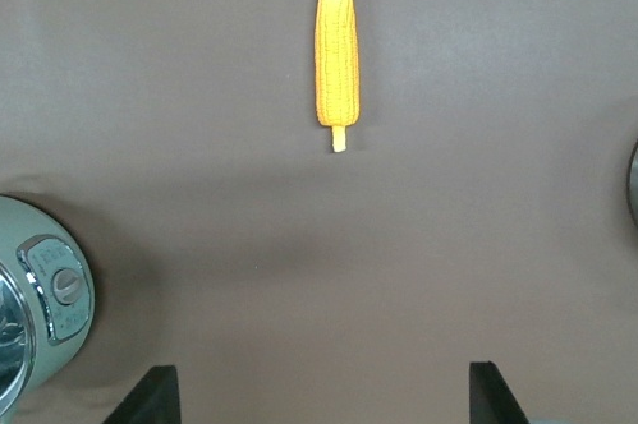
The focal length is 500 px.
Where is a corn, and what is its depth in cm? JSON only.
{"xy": [336, 97], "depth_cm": 54.0}
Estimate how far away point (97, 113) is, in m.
0.596
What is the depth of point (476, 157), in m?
0.595
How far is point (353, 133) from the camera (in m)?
0.593
